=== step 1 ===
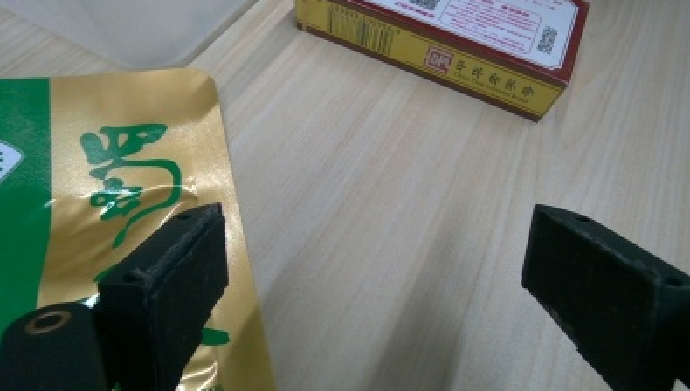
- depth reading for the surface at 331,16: 16.7 centimeters
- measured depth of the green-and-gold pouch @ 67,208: 12.1 centimeters
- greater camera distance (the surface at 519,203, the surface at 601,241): The surface at 519,203
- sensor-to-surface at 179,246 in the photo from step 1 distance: 7.1 centimeters
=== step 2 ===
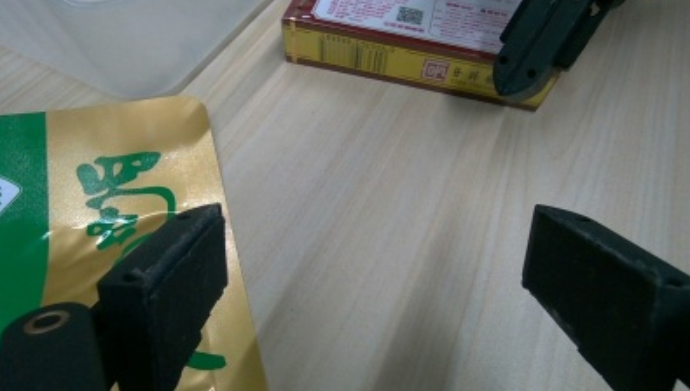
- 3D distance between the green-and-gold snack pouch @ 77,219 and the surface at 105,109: 4.8 centimeters
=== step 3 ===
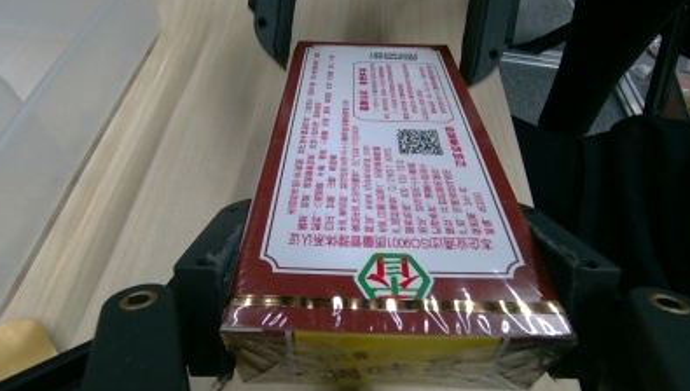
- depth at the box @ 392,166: 8.8 centimeters
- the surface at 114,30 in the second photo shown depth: 12.6 centimeters
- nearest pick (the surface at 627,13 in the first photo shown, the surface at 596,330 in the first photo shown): The surface at 596,330 in the first photo shown
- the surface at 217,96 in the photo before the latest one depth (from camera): 17.0 centimeters
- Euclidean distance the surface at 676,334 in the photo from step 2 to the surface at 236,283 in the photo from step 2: 11.1 centimeters
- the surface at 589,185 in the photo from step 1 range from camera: 15.0 centimeters
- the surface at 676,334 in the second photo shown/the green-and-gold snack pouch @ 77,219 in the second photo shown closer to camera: The surface at 676,334 in the second photo shown
